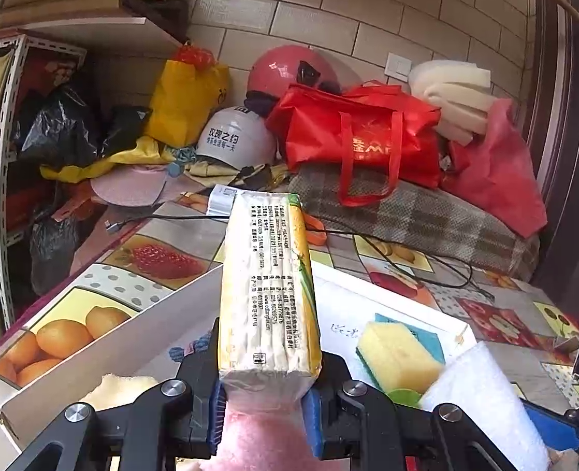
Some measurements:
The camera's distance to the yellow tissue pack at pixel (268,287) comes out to 9.1 cm.
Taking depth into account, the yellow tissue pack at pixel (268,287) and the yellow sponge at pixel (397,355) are 15.6 cm apart.
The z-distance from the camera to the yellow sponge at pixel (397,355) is 20.4 cm.
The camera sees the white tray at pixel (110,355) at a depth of 14.8 cm.
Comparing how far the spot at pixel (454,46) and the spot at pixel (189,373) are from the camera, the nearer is the spot at pixel (189,373).
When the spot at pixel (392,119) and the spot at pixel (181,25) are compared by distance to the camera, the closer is the spot at pixel (392,119).
